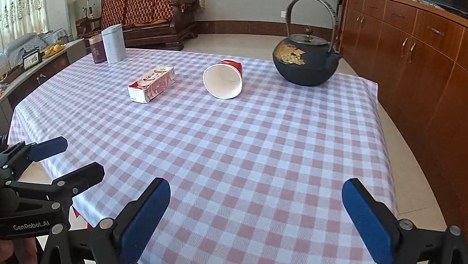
Is the red paper cup thinner than 4 centimetres in width?
no

To bring the small red-and-white carton seen at (151, 84) to the red paper cup, should the robot move it toward the left or the right side of the image?
right

Picture the camera frozen in place: which way must the black iron teapot move to reach the horizontal centre of the image?
left

